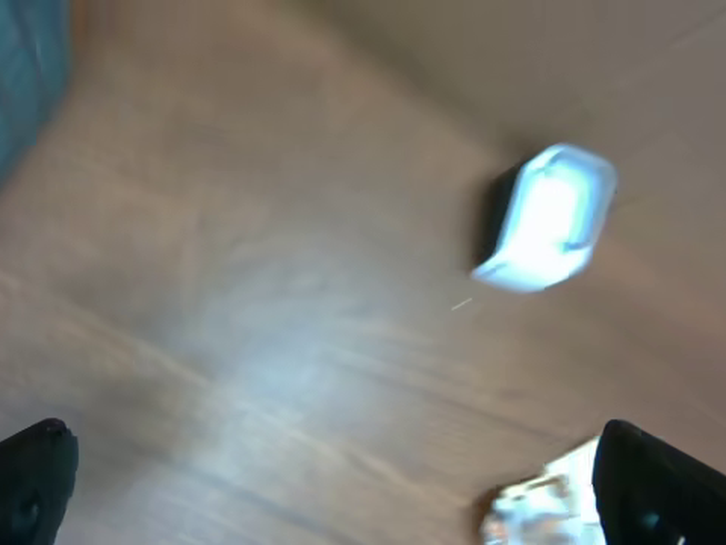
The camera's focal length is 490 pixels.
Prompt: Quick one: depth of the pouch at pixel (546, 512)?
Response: Roughly 49 centimeters.

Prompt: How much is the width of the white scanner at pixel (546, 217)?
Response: 12 centimeters, roughly.

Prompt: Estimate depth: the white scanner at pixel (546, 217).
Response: The white scanner at pixel (546, 217) sits about 48 centimeters away.

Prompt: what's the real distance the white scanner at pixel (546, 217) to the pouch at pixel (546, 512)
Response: Roughly 29 centimeters in a straight line.

